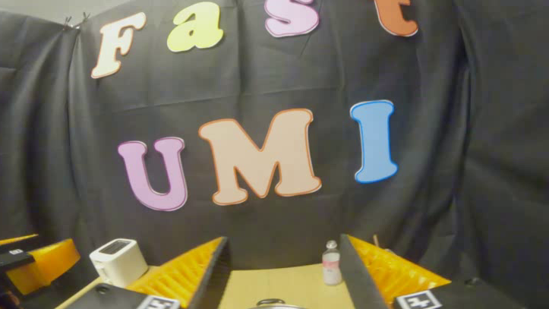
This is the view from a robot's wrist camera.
Input: Tell me the distance between the camera and the spot at (492, 145).
Output: ~57.4 cm
Input: What depth does the camera see the spot at (219, 23) at?
Output: ~74.2 cm
Input: Tell me the distance from the viewpoint to the spot at (399, 187).
Output: ~77.4 cm
